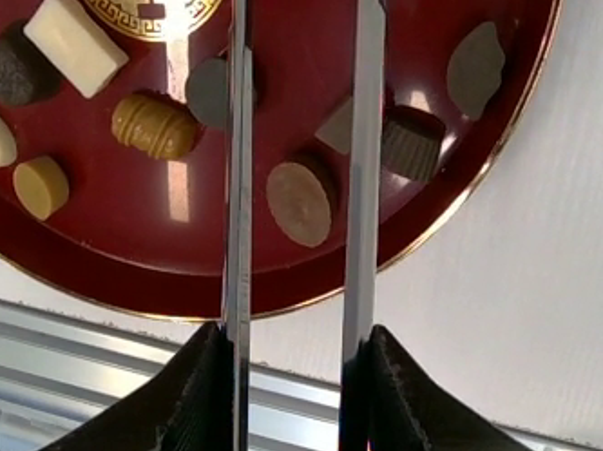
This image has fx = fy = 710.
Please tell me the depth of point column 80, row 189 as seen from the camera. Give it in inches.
12.7 in

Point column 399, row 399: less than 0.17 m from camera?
Yep

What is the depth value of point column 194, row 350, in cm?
12.5 cm

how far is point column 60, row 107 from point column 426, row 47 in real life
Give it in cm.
15.8 cm

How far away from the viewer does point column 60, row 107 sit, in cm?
30.8 cm

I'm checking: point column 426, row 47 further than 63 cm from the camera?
Nope

